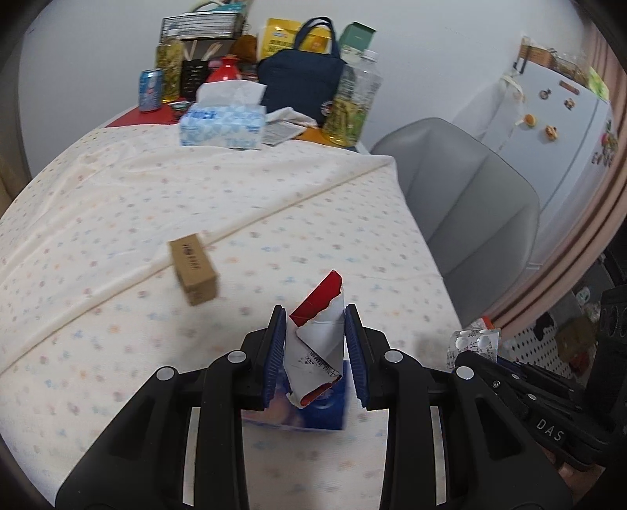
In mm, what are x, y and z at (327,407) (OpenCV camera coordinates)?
(9, 101, 133)

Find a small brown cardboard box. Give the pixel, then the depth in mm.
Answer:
(194, 270), 158 mm

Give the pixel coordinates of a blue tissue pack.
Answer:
(313, 411)

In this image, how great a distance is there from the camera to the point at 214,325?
167 millimetres

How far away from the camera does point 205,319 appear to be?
167 mm

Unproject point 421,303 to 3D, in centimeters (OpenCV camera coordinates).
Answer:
(11.9, 5.7, 24.1)

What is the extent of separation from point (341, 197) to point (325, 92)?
0.32 m

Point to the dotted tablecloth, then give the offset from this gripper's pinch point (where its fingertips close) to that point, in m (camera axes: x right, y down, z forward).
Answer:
(274,204), offset (-0.045, -0.088, 0.138)

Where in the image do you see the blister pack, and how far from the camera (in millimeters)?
(475, 341), 143 millimeters

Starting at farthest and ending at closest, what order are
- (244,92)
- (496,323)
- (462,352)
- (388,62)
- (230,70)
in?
(496,323) → (388,62) → (230,70) → (244,92) → (462,352)

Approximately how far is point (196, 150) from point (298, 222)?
0.643 ft

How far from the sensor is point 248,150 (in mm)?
345

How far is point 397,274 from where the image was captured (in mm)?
262

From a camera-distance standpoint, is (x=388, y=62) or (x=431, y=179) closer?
(x=431, y=179)

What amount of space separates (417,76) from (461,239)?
0.70 m

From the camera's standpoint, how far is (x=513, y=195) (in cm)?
41.3

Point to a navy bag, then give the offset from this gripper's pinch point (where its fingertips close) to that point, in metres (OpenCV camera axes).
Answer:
[301, 74], offset (-0.026, -0.438, 0.314)

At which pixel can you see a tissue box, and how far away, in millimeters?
(221, 125), 310 millimeters

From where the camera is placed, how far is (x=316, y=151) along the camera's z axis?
40.8 centimetres

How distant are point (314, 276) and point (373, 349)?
0.474ft

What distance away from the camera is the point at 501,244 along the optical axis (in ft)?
1.40

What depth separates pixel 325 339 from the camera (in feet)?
0.39

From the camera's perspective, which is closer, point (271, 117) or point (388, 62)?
point (271, 117)
